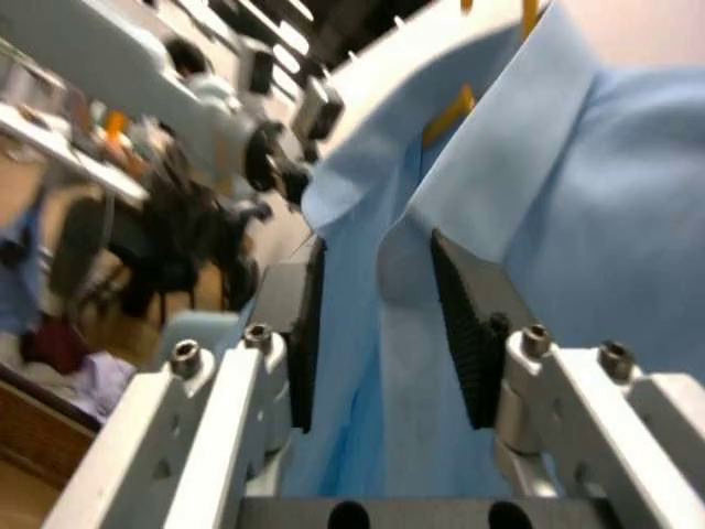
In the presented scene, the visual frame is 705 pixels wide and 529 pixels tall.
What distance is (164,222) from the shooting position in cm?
168.7

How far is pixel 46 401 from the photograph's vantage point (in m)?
1.183

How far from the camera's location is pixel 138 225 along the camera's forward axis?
167.1 cm

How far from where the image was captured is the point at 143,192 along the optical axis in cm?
163.4

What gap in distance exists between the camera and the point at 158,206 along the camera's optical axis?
5.396 ft

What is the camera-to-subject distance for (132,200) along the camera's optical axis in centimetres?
155.7

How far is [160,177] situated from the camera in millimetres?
1607

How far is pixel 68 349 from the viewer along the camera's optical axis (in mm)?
1339

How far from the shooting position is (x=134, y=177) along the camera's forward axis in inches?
66.07

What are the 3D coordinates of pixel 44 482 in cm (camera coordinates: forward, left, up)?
(122.0, 105.1, -55.5)
